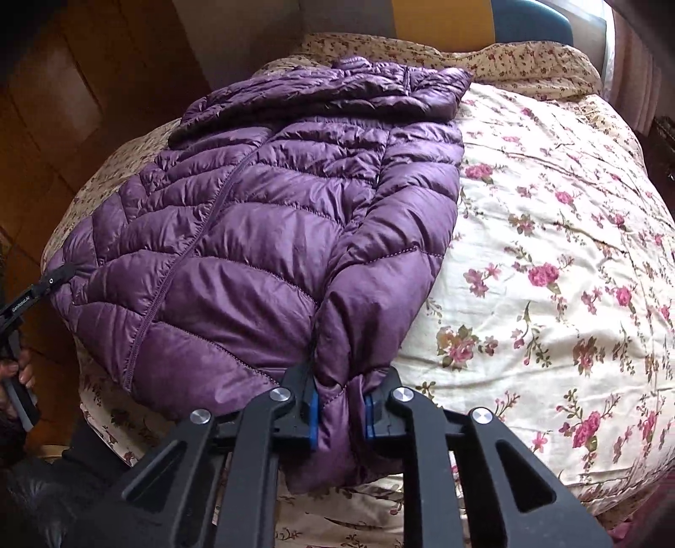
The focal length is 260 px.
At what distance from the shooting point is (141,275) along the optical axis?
0.17 meters

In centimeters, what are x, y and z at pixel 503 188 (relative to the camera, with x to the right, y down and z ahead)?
(15.7, -8.9, 19.5)

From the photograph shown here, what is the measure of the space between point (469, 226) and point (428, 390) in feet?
0.43

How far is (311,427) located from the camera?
0.07 meters

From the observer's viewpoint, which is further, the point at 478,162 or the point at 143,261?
the point at 478,162

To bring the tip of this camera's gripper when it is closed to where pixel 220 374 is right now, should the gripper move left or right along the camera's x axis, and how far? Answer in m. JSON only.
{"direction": "left", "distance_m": 0.064}

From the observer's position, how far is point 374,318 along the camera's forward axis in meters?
0.10

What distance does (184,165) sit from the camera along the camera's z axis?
266mm

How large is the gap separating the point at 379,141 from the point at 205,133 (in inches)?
10.72

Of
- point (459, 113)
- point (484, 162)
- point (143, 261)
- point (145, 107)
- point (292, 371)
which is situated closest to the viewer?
point (292, 371)

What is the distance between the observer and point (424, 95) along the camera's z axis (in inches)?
9.35

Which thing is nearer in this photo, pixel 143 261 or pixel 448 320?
pixel 448 320

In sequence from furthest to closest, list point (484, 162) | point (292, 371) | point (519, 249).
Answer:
point (484, 162)
point (519, 249)
point (292, 371)

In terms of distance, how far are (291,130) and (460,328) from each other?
0.27 m

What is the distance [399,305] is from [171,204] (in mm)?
259

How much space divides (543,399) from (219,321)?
20.7cm

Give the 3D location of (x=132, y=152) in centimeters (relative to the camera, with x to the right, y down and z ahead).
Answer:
(-63.4, -40.9, 54.5)

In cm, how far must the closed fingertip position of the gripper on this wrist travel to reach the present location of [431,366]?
5.4

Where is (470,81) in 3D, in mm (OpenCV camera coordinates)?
(201, -302, 261)

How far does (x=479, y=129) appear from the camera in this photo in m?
0.26

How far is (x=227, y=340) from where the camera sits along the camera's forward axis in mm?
142

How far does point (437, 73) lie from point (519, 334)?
36.2cm

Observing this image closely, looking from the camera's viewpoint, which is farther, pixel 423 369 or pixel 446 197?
pixel 446 197

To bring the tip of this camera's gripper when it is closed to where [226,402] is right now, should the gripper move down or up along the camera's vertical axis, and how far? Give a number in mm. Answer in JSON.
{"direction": "down", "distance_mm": 24}

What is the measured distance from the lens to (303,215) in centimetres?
19.1

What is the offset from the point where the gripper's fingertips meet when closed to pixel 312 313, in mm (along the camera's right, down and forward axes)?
(-14, -20, 14)

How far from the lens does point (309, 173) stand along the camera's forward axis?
22.5cm
